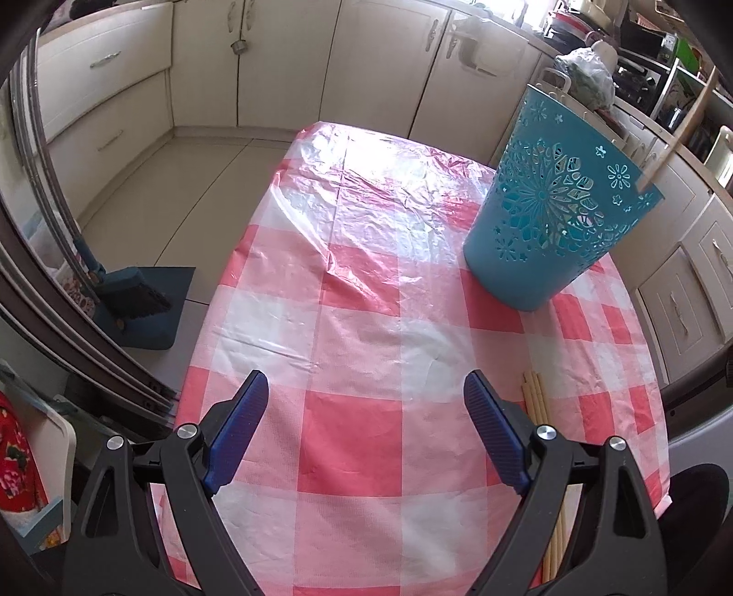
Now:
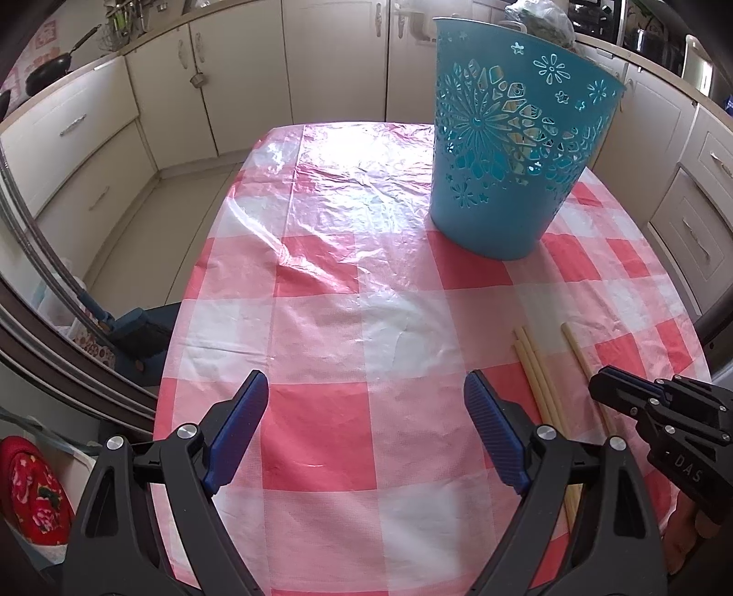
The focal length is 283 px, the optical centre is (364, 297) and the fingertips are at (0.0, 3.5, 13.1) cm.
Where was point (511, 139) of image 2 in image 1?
[565, 219]
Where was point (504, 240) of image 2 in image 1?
[526, 295]
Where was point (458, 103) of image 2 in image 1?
[531, 173]
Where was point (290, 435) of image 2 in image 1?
[329, 442]
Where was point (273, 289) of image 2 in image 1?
[319, 295]
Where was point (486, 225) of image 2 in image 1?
[516, 279]
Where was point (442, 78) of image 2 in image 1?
[520, 143]
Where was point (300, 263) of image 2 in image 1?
[346, 275]
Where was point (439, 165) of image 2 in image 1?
[488, 215]
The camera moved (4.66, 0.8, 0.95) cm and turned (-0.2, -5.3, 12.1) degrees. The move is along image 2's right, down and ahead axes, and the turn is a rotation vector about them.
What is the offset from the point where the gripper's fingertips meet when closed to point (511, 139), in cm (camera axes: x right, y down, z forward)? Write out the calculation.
In image 1: (565, 219)
Lens distortion: too large to triangulate
Depth by eye ≈ 11.8 cm
Right of the camera ≈ 7.9 cm
Down from the camera ≈ -8.4 cm
Offset = (right, down, depth) - fingertips = (7.9, -8.4, 11.8) - (0.0, 3.5, 13.1) = (7.9, -11.9, -1.3) cm
Between the fingers? no
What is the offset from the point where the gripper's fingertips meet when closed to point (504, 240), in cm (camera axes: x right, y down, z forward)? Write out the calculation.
In image 1: (526, 295)
Lens distortion: too large to triangulate
Depth by eye ≈ 18.1 cm
Right of the camera ≈ 9.9 cm
Down from the camera ≈ -4.0 cm
Offset = (right, down, depth) - fingertips = (9.9, -4.0, 18.1) - (0.0, 3.5, 13.1) = (9.9, -7.5, 5.0) cm
Between the fingers? no
